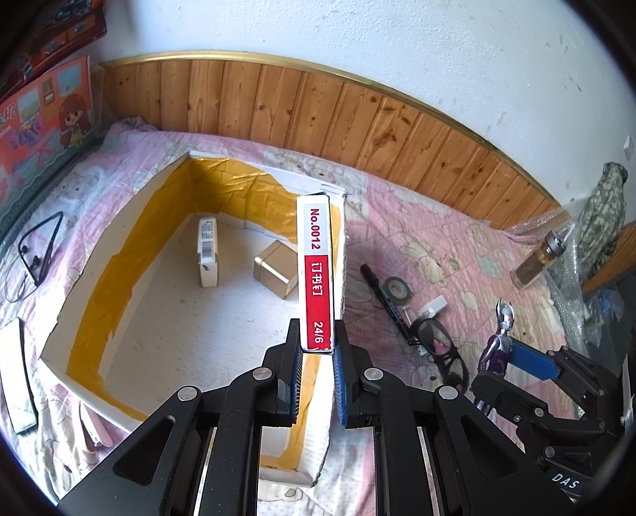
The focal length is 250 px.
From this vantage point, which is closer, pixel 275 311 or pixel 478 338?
pixel 275 311

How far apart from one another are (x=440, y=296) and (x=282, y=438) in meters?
0.309

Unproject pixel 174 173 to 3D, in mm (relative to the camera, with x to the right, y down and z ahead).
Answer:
(-179, -115, 263)

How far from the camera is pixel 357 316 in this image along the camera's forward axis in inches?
12.92

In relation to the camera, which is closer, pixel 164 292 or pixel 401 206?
pixel 164 292

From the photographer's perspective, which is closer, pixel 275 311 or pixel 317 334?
pixel 317 334

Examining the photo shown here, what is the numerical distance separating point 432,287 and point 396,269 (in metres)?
0.078

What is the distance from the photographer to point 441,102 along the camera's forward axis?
1.370 ft

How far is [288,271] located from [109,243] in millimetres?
205

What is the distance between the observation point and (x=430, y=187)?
0.593m

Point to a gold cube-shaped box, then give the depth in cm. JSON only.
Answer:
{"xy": [276, 269], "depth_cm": 28.7}

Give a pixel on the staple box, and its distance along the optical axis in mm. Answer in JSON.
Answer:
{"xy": [317, 274], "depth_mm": 100}

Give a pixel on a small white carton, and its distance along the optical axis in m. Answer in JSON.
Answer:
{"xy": [208, 252], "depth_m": 0.264}

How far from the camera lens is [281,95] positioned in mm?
452

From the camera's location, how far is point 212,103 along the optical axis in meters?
0.463

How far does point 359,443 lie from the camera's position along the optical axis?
8.68 inches

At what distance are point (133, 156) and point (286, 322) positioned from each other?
510 mm

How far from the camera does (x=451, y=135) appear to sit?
46.8 centimetres

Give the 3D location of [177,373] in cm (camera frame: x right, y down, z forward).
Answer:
(-15.1, 12.2, 22.0)

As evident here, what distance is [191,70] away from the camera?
0.387m
